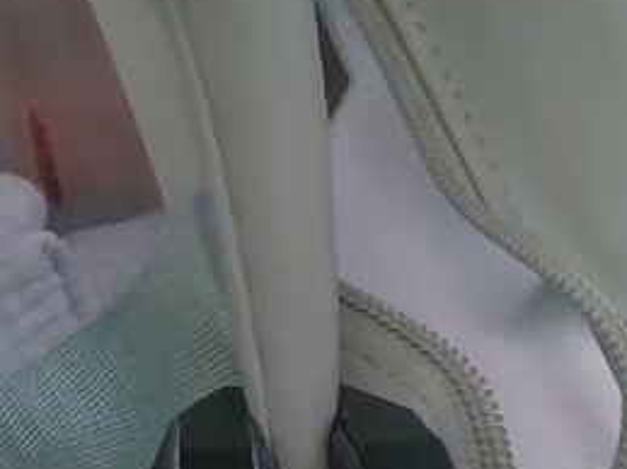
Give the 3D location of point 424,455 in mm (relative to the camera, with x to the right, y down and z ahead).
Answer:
(8, 17, 73)

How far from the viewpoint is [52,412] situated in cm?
11.1

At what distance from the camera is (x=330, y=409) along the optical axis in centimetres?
7.8

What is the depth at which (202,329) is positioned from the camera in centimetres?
9.7

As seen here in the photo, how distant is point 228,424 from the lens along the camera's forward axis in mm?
77

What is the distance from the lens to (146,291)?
4.08 inches

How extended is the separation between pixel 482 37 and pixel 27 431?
0.076 m

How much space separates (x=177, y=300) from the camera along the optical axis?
0.325ft

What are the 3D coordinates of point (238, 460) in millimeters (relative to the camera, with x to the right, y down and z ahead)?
(-6, 17, 72)

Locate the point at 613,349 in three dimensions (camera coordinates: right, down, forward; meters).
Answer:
(0.030, 0.012, 0.102)

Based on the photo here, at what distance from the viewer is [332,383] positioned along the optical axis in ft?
0.262

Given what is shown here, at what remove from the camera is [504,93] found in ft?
0.414

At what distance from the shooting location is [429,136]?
12.5cm
